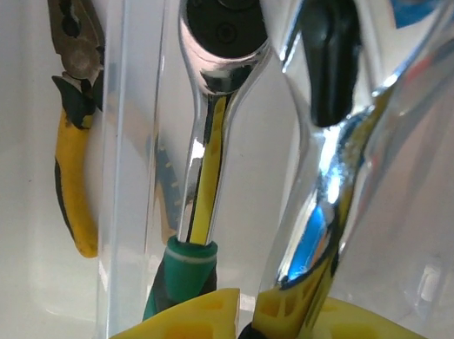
I need to move sideways to line up with the pliers @ (70,164), and the move is 10.5cm left.
The side offset from the fingertips to the green-handled ratchet @ (202,142) works out to 2.0cm left.
The remaining forward travel before the fingers are even with the pliers @ (70,164) is 9.4cm.
Relative to the camera, the green-handled ratchet @ (202,142) sits at a depth of 9.8cm.
